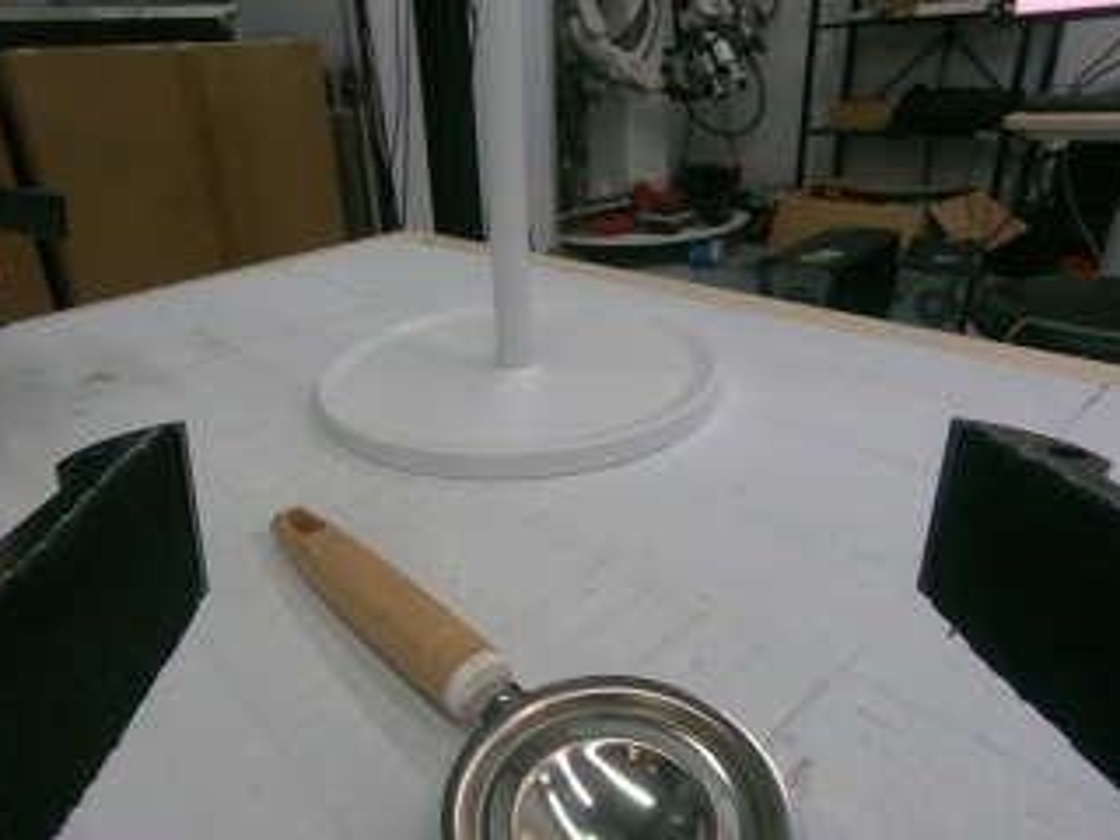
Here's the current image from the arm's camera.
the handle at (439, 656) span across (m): 0.020
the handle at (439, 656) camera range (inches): 7.8
